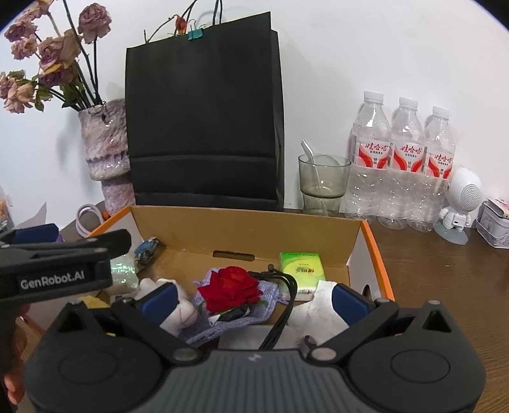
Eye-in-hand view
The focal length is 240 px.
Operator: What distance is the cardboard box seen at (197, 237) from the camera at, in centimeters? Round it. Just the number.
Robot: 33
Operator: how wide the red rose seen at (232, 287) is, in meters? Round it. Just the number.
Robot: 0.05
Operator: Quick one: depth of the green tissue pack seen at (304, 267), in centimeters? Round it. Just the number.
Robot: 27
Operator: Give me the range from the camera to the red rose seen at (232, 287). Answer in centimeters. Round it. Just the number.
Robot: 21
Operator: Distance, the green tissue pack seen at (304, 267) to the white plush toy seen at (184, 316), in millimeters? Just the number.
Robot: 144
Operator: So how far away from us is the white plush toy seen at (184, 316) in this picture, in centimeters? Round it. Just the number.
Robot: 20
